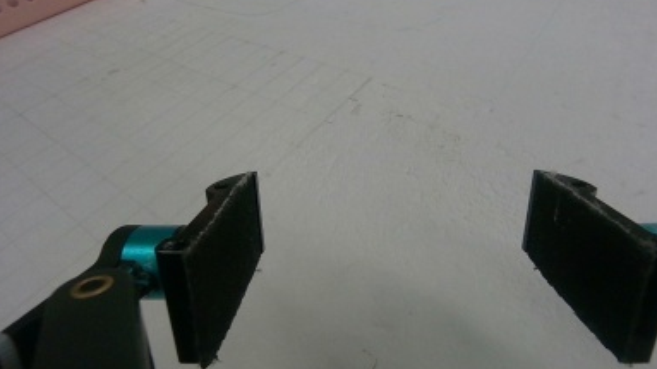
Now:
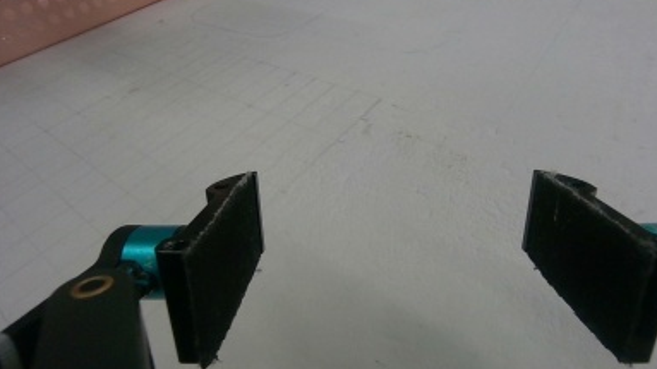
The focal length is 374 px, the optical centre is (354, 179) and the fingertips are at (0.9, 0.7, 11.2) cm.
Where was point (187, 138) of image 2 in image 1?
[168, 121]
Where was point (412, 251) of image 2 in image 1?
[402, 235]
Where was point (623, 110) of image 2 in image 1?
[623, 87]
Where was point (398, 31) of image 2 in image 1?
[390, 8]
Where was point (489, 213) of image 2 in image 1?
[483, 195]
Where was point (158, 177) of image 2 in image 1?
[137, 161]
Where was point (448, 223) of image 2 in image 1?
[440, 206]
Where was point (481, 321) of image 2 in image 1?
[473, 307]
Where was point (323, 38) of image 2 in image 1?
[312, 16]
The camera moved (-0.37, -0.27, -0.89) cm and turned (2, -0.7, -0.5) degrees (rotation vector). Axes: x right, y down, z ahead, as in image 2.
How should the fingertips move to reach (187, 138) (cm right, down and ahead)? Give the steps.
In image 1: (168, 121)
Lens distortion: small
With the camera's turn undone = (168, 121) rotated by (-2, 0.7, 0.5) degrees = (175, 133)
Shift in x = 175 - 187 = -12 px
Pixels from centre = 175 - 354 = -179 px
Depth = (focal length * move right - pixels from centre * move ahead) / shift = (374 * (-0.37) - (-179) * (-0.89)) / (-12) = (-138.38 - 159.31) / (-12) = -297.69 / (-12) = 24.8 cm
Right of the camera = (x - centre x) * depth / focal length = (187 - 354) * 24.8 / 374 = -11.1 cm
Down from the camera = (y - centre y) * depth / focal length = (138 - 179) * 24.8 / 374 = -2.7 cm
Offset = (right, down, depth) - fingertips = (-11.1, -2.7, 24.8) - (0.9, 0.7, 11.2) = (-12.0, -3.4, 13.6) cm
Would the fingertips close on that exact spot? no
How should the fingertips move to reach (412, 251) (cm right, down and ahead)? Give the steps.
In image 1: (402, 235)
Lens distortion: small
With the camera's turn undone = (402, 235) rotated by (-2, 0.7, 0.5) degrees = (406, 249)
Shift in x = 406 - 412 = -6 px, too small to triangulate
Estimated depth ≈ 16.3 cm
Right of the camera = (x - centre x) * depth / focal length = (412 - 354) * 16.3 / 374 = 2.5 cm
Down from the camera = (y - centre y) * depth / focal length = (251 - 179) * 16.3 / 374 = 3.1 cm
Offset = (right, down, depth) - fingertips = (2.5, 3.1, 16.3) - (0.9, 0.7, 11.2) = (1.6, 2.4, 5.1) cm
Would the fingertips close on that exact spot? no
